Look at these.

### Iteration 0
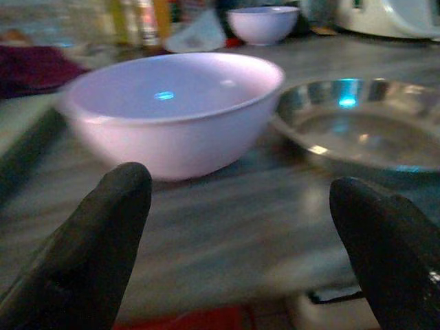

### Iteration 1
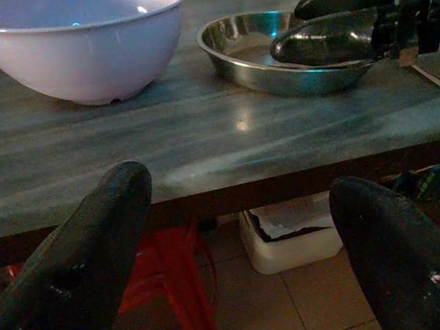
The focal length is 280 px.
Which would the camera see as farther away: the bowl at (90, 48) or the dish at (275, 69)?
The dish.
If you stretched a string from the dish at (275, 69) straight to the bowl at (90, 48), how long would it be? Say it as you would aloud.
Four inches.
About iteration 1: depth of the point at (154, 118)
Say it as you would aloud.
Seven inches.
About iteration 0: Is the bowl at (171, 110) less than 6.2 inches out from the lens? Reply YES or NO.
NO.
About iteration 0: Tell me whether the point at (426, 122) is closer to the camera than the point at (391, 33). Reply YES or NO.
YES.
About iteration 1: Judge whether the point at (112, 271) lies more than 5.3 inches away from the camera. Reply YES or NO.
NO.
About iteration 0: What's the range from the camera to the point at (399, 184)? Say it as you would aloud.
Seven inches.
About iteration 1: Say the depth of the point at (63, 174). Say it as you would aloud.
Six inches.
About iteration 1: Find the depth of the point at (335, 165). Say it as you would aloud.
Seven inches.
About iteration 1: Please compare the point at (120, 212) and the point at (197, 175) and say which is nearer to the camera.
The point at (120, 212).
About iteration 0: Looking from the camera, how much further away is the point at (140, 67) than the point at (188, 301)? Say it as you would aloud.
Four inches.
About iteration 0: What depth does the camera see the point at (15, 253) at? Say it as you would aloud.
Six inches.
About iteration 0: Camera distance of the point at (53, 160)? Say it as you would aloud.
Nine inches.
